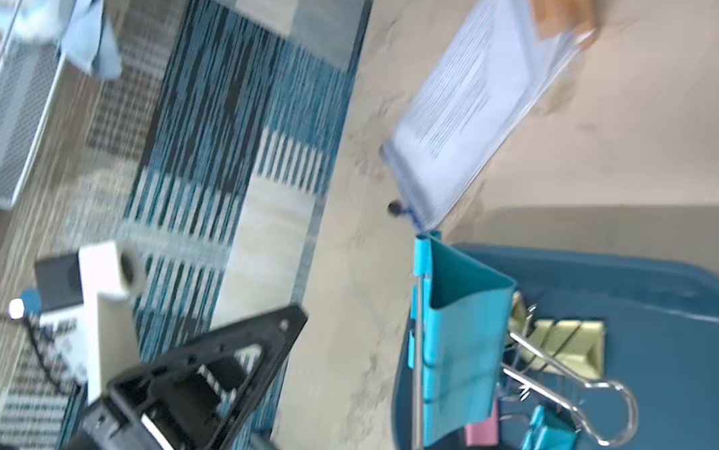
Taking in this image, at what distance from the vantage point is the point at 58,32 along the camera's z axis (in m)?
0.535

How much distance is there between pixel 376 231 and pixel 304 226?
23.2cm

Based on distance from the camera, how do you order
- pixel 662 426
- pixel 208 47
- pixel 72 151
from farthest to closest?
pixel 208 47
pixel 72 151
pixel 662 426

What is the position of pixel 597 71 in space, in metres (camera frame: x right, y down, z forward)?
(0.190, -0.114, 0.341)

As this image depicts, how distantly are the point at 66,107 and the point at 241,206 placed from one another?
23.7 cm

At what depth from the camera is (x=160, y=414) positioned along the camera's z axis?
231 millimetres

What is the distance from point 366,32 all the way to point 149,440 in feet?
2.151

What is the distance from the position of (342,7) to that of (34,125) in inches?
18.78

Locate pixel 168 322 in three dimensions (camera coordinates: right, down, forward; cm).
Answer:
(-26.3, 12.9, 67.8)

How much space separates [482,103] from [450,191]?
88mm

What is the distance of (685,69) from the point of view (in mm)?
279

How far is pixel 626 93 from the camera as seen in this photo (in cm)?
31.3

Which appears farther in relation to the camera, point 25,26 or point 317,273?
point 317,273

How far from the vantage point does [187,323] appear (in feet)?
2.262

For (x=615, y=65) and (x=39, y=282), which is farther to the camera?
(x=615, y=65)

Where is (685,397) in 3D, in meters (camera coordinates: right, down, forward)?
(0.185, 0.091, 0.232)

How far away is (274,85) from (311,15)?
0.132 m

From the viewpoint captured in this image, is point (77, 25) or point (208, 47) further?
point (208, 47)

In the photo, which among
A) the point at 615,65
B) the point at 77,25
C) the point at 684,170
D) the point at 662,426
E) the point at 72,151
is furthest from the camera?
the point at 72,151

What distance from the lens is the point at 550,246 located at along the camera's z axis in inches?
13.32

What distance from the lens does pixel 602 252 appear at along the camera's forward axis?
0.982ft

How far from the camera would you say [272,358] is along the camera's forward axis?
0.794 feet

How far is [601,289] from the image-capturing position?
0.285 metres
